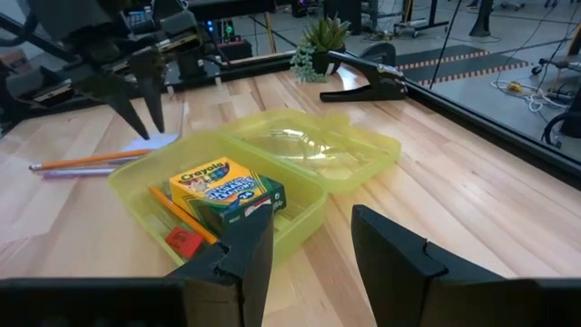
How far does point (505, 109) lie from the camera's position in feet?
6.553

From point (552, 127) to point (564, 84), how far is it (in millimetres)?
923

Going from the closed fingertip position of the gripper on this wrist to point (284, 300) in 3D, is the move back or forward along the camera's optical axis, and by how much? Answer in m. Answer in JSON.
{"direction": "forward", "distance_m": 0.111}

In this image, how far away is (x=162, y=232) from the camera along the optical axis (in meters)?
0.289

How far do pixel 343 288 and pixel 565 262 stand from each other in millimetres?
170

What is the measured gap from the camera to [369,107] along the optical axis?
19.20 inches

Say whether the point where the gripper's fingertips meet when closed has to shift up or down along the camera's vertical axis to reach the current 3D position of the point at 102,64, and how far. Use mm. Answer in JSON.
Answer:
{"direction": "up", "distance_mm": 108}

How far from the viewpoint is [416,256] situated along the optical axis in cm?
6.7

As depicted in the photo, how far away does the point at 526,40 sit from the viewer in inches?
123.99

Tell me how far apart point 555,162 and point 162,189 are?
17.09 inches

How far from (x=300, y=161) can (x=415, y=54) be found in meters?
3.352

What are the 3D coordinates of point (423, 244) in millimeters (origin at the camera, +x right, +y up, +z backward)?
(33, -20, -73)

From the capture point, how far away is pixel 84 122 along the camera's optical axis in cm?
55.6

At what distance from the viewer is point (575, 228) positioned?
9.76 inches

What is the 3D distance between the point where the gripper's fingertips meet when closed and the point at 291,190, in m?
0.199

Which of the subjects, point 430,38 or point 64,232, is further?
point 430,38

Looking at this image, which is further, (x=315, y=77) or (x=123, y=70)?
(x=315, y=77)

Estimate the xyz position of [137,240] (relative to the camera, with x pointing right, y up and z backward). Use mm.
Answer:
(-149, -73, -286)

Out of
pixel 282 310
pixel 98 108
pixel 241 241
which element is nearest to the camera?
pixel 241 241

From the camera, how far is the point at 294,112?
0.463 metres

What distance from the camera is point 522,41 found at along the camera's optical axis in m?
3.136

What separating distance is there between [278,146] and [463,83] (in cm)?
262.1

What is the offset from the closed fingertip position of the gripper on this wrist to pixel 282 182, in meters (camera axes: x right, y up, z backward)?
(-0.017, 0.001, -0.205)

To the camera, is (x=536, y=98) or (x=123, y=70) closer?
(x=123, y=70)

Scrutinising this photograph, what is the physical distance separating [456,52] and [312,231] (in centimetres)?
367.8

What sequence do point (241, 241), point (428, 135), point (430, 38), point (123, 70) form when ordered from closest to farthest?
point (241, 241) < point (123, 70) < point (428, 135) < point (430, 38)

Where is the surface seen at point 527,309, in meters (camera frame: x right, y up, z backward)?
(0.031, -0.019, -0.038)
